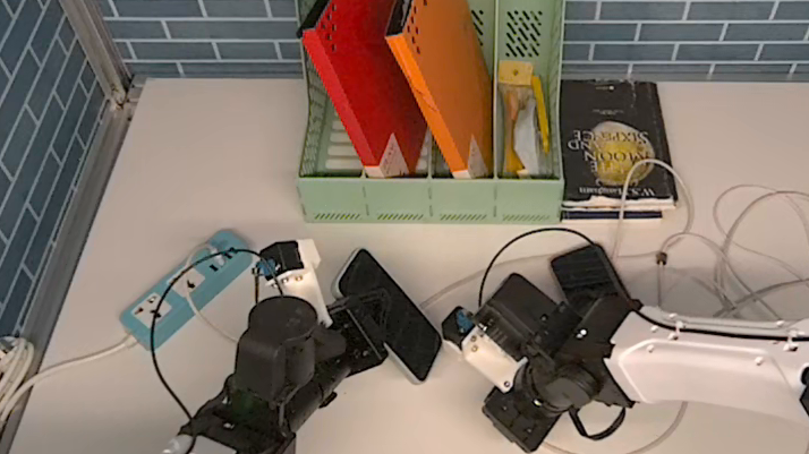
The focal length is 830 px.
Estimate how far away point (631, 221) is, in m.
1.059
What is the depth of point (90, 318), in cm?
98.2
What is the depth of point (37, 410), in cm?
92.3
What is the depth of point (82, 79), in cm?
118.9
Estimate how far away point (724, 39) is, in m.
1.223
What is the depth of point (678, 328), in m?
0.613
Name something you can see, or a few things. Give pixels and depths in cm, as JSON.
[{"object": "orange folder", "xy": [432, 36], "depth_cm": 96.1}, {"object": "yellow small booklet", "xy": [526, 110], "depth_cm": 114.1}, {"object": "red folder", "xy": [345, 31], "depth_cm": 88.5}]
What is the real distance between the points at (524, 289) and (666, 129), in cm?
49.0
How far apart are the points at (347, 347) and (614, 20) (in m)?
0.635
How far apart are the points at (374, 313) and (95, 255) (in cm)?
41.8
